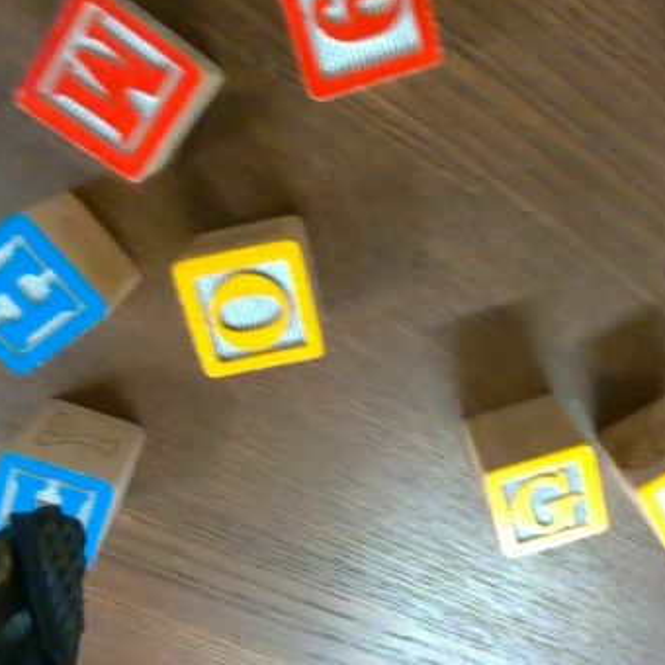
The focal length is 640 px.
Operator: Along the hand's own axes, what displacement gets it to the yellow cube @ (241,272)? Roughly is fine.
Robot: left by 3 cm, up by 2 cm and forward by 7 cm
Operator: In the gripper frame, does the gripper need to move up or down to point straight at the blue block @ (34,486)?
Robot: down
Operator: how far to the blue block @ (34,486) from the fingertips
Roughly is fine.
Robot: about 11 cm
